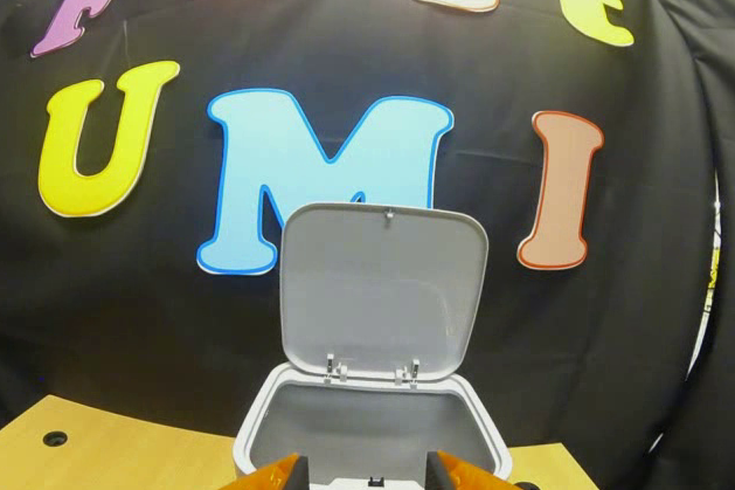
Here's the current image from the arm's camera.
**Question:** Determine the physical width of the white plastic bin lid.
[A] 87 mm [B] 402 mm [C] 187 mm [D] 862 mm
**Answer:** [C] 187 mm

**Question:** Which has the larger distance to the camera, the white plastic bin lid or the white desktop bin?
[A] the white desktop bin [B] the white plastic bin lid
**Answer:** [A] the white desktop bin

